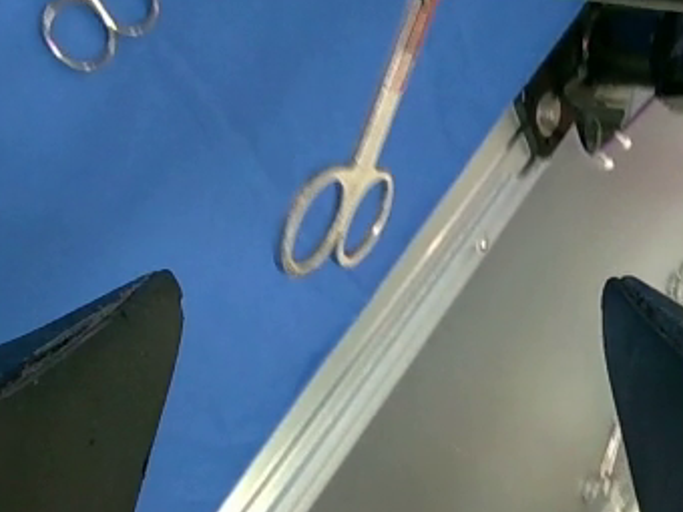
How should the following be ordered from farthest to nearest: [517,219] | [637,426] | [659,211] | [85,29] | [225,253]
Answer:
[659,211]
[517,219]
[225,253]
[85,29]
[637,426]

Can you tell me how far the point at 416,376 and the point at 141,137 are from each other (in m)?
0.260

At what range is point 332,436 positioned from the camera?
1.545 feet

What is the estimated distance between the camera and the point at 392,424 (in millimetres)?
513

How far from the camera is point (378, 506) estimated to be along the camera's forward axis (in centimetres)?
52.5

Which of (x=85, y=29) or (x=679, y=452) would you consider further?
(x=85, y=29)

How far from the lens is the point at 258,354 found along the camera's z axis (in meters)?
0.408

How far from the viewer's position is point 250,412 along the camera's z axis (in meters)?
0.414

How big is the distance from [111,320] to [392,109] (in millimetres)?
329

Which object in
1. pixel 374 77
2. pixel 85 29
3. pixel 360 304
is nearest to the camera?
pixel 85 29

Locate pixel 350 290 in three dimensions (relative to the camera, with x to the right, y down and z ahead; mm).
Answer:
(6, 19, 444)

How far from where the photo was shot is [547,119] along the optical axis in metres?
0.545

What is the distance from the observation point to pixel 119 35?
0.316m

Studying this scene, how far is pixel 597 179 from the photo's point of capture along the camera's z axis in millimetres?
637

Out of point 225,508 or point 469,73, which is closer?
point 225,508

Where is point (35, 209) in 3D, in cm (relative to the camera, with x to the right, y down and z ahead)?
(-11.5, -1.8, 31.1)

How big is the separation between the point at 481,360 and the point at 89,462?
0.479m

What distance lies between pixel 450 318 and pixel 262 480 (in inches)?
6.66

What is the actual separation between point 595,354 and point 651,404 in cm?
62.6

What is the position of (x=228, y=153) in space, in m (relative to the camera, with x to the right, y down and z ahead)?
(-0.051, -0.047, 0.366)

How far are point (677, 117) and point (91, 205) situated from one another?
590 mm

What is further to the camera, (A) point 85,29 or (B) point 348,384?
(B) point 348,384

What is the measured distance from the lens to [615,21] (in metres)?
0.527
